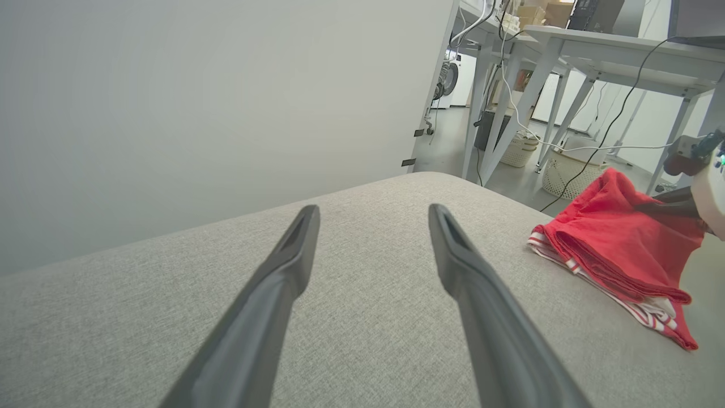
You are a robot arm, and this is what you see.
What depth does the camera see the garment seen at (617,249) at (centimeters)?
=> It's roughly 32.0 centimeters from the lens.
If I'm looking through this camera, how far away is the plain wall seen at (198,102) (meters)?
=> Approximately 0.422 meters.
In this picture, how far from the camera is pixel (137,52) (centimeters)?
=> Estimated at 34.9 centimeters.
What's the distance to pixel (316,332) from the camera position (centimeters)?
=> Around 19.4 centimeters.
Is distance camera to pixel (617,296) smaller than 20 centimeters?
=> nope
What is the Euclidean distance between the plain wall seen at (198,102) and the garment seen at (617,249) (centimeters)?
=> ~60.7 centimeters
